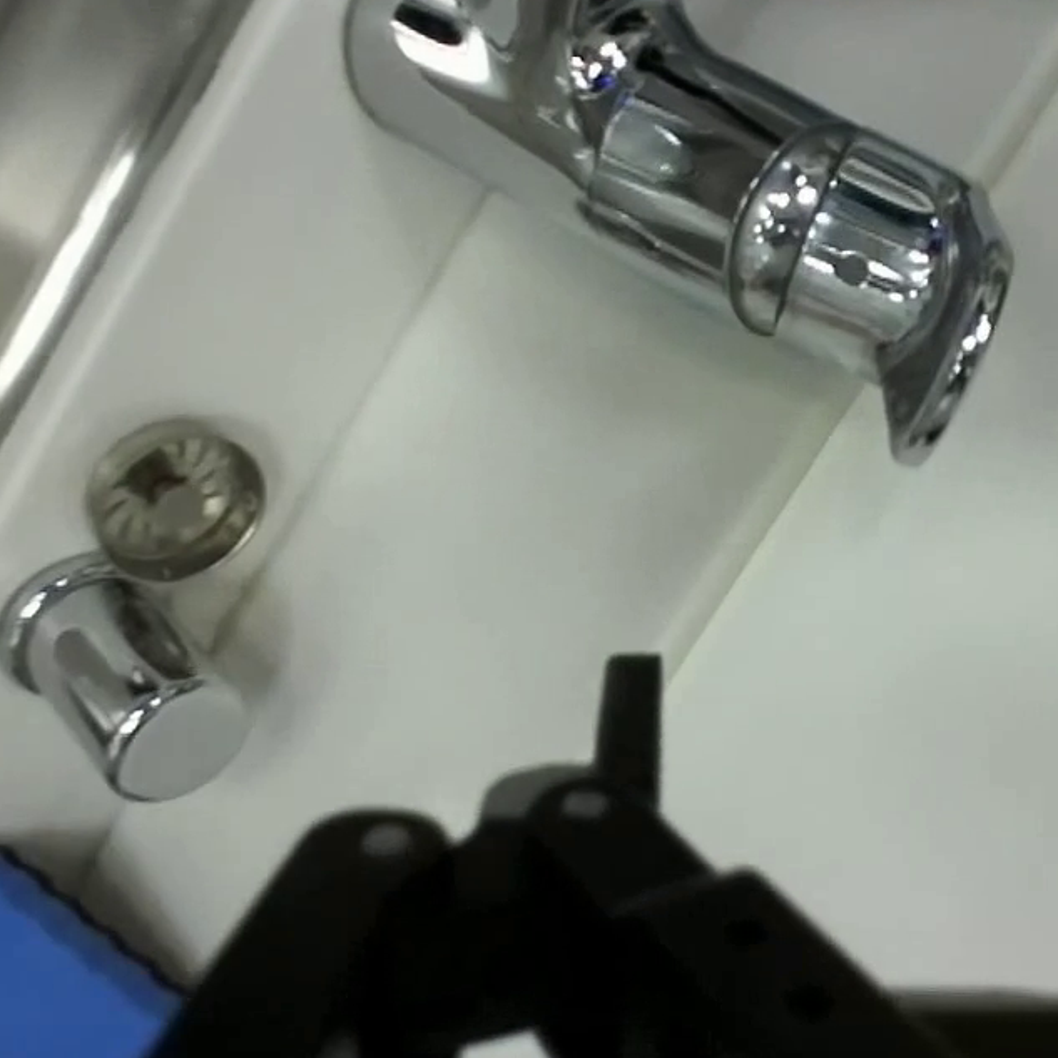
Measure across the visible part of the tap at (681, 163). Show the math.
True size: about 5.1 cm
Endpoints: (623, 254), (744, 66)
Size in the image = sqrt((744 - 623)^2 + (254 - 66)^2) = 224 px
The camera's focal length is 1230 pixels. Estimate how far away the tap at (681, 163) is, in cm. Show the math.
Depth = focal length * true size / size in the image = 1230 * 5.1 / 224 = 28.0 cm
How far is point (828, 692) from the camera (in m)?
0.349
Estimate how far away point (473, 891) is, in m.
0.116
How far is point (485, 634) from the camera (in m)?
0.399
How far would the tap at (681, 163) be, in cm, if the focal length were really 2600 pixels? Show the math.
Depth = focal length * true size / size in the image = 2600 * 5.1 / 224 = 59.2 cm
